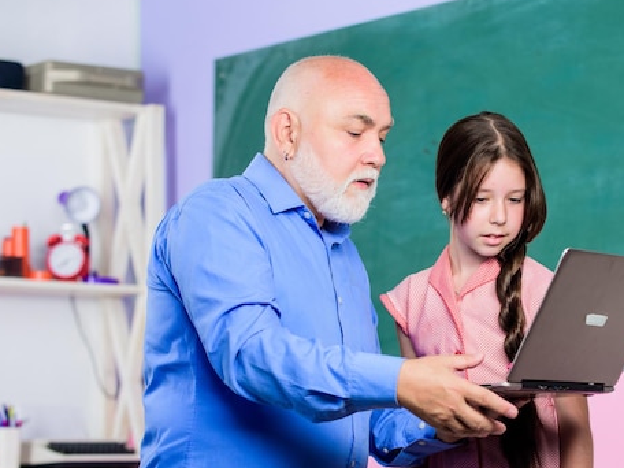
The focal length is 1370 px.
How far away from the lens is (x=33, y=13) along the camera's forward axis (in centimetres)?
482

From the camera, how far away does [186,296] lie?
1.95 meters

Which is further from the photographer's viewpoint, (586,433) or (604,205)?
(604,205)

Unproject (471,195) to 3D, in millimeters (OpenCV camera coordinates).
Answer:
(275, -67, 2355)

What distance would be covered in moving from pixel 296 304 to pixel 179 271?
187 mm

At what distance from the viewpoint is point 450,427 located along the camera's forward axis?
182 cm

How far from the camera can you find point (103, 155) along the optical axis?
4.84 m

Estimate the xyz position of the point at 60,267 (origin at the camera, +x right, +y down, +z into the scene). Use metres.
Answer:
(-0.83, 0.11, 4.58)

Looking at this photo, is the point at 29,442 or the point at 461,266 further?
the point at 29,442

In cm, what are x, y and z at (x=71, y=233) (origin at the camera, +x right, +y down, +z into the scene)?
(-81, 0, 462)

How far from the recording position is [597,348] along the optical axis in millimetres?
2010

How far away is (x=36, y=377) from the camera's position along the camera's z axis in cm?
470

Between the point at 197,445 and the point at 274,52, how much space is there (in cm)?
256

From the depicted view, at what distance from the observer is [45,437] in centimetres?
471

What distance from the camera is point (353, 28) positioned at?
4.14 meters

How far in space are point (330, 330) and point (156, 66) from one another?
2999mm

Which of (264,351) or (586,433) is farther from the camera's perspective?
(586,433)

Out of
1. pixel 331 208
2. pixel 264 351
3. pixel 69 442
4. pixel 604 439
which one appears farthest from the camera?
pixel 69 442

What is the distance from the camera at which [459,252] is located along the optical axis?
8.04ft

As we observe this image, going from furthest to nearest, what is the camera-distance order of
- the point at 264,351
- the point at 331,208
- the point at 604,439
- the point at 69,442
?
the point at 69,442
the point at 604,439
the point at 331,208
the point at 264,351

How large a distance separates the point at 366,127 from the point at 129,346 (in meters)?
2.65

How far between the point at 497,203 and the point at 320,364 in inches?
26.7

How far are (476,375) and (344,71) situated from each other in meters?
0.57
